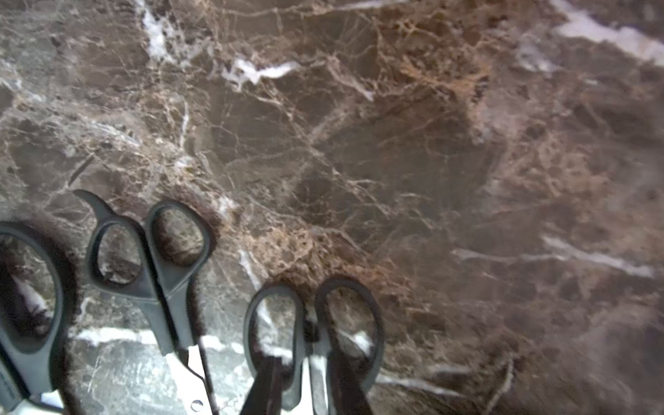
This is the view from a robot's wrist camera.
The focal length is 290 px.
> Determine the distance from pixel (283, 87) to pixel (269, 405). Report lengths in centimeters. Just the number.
10.9
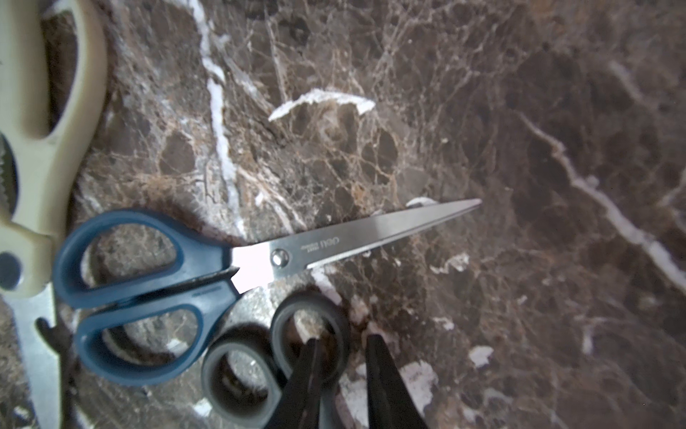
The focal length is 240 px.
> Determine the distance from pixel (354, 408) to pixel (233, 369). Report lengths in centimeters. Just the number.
5.5
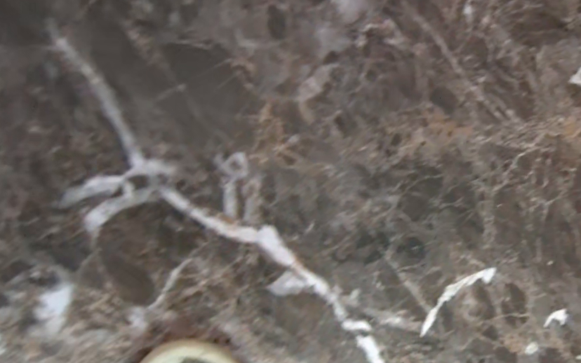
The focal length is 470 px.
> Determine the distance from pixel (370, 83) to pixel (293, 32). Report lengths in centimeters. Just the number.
3.2
